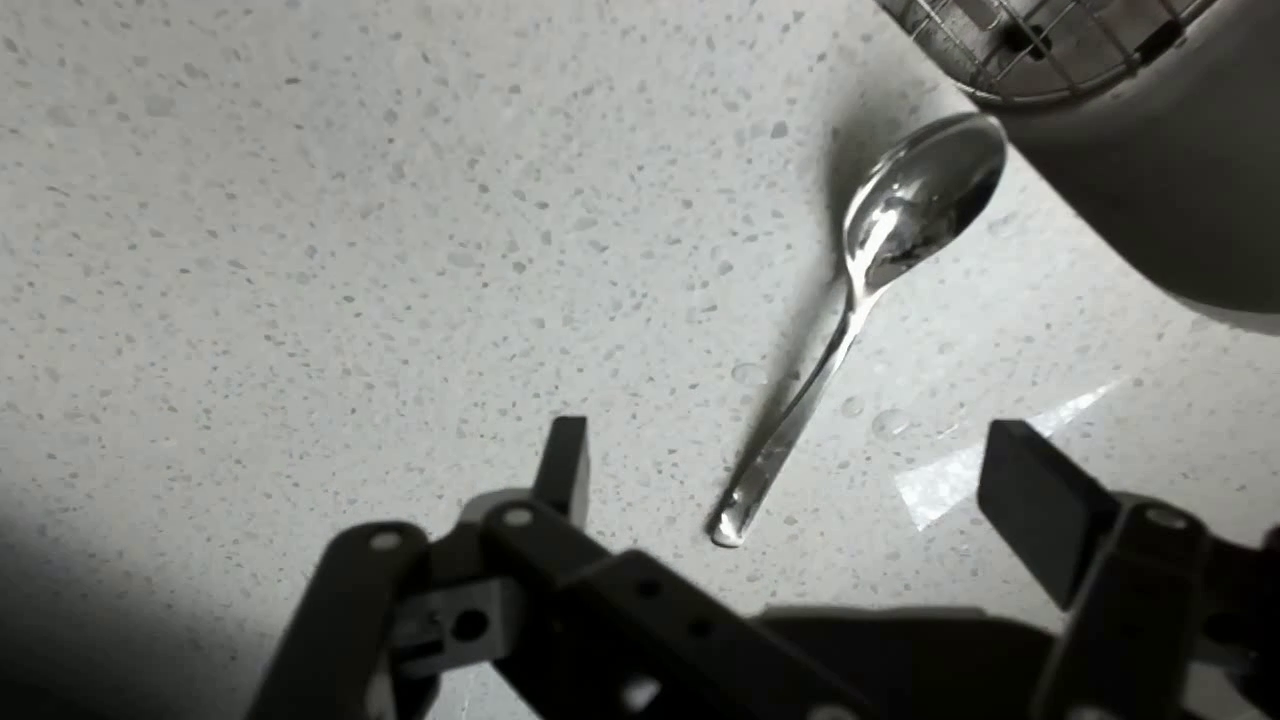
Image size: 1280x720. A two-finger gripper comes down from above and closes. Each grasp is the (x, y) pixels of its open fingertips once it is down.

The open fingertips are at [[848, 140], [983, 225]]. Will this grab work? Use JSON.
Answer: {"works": true}

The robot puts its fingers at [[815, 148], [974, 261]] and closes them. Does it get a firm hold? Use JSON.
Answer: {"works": true}

